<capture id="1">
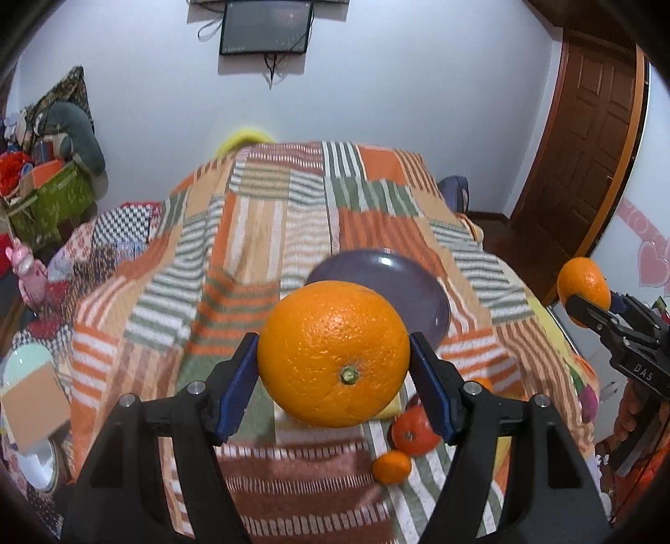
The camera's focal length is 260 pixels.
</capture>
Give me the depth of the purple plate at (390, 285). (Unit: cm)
35 cm
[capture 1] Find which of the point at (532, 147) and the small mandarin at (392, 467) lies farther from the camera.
the point at (532, 147)
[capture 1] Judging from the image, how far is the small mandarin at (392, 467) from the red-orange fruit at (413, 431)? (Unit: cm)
4 cm
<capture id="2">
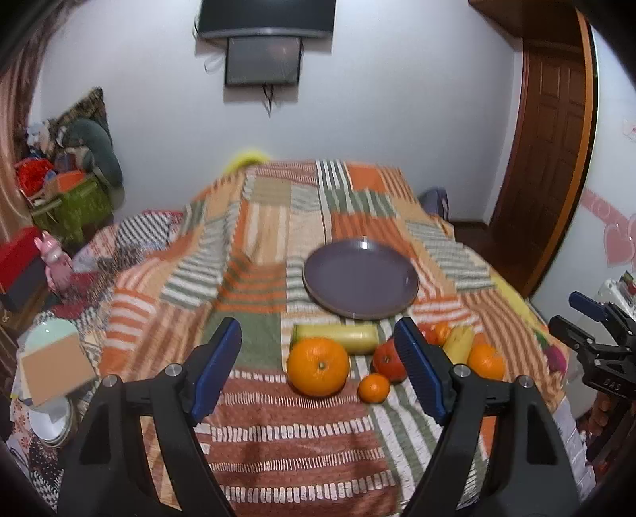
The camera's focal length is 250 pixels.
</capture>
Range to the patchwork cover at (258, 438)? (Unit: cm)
18 cm
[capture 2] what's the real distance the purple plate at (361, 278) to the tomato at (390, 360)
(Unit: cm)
18 cm
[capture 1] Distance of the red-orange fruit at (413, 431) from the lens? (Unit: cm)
18 cm
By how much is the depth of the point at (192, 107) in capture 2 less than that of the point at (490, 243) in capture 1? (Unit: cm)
66 cm
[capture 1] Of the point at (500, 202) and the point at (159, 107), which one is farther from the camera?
the point at (500, 202)
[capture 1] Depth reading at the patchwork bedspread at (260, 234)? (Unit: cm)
41 cm
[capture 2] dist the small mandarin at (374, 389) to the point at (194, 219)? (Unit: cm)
57 cm
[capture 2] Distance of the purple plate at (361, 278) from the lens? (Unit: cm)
40 cm
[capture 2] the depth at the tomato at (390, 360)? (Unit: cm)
24 cm
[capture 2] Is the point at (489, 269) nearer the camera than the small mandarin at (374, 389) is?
no
